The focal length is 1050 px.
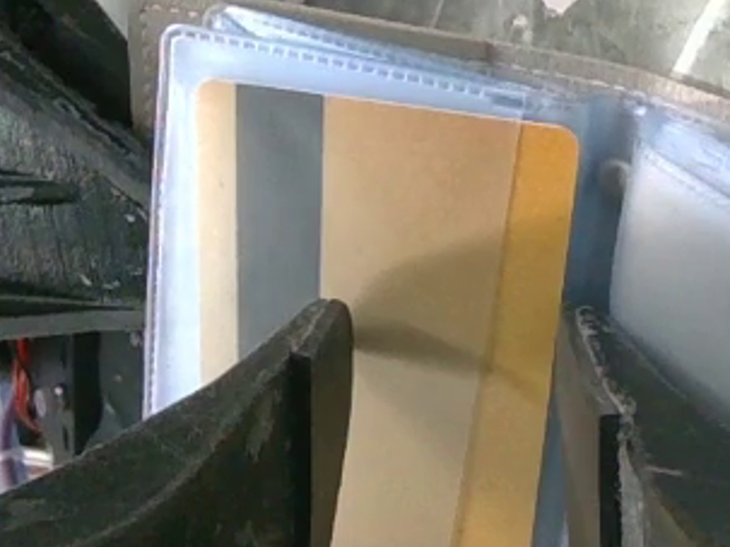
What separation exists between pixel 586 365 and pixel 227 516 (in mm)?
47

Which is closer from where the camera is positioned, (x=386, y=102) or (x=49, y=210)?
(x=386, y=102)

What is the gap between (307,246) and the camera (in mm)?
150

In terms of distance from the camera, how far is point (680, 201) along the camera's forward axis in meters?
0.12

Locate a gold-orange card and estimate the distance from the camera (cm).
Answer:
(418,328), 14.9 cm

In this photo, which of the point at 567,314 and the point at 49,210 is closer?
the point at 567,314

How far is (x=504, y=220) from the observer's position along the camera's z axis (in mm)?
138

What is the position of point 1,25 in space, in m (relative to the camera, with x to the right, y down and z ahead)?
(-0.060, -0.041, 0.179)

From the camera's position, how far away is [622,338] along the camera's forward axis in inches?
5.41

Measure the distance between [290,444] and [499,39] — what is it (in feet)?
0.26

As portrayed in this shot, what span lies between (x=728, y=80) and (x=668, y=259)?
0.02 m

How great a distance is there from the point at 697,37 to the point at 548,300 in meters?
0.04

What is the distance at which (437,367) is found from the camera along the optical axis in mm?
151

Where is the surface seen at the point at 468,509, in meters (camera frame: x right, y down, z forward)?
(0.016, 0.035, 0.158)

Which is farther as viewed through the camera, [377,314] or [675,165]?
[377,314]

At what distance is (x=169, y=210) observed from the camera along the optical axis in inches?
6.13

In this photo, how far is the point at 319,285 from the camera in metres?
0.15

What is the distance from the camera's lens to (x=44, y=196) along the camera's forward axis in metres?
0.17
